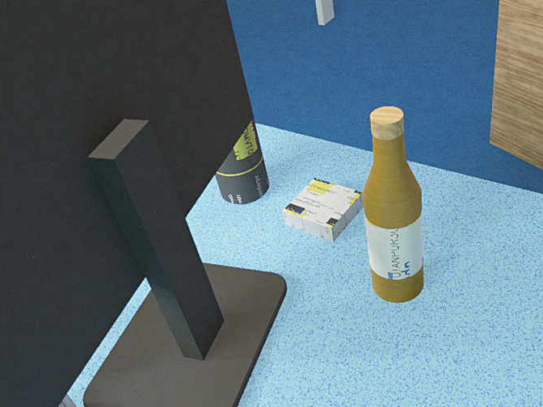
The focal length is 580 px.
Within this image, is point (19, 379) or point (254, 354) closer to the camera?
point (19, 379)

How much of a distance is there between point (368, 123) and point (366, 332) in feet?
5.466

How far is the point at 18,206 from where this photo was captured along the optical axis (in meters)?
0.409

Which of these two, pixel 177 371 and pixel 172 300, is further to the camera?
pixel 177 371

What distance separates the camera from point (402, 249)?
23.33 inches

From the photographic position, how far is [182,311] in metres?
0.574

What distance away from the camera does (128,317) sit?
709mm

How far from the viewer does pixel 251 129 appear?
77.0 centimetres

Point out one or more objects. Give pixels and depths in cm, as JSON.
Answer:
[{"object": "box", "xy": [323, 209], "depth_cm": 75.3}, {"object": "bottle", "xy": [393, 212], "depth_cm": 56.0}]

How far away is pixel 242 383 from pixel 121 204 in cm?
23.2

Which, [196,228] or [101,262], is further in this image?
[196,228]

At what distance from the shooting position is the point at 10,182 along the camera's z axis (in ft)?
1.315

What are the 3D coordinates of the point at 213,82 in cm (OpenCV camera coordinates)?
(-6.4, -13.4, 64.3)

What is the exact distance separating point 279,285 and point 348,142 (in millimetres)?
1510

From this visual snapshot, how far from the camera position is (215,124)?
0.656m

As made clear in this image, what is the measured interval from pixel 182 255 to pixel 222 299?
0.143 meters

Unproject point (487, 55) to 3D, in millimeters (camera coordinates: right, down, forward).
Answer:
(935, -642, 2445)

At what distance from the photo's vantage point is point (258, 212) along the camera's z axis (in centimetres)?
81.4
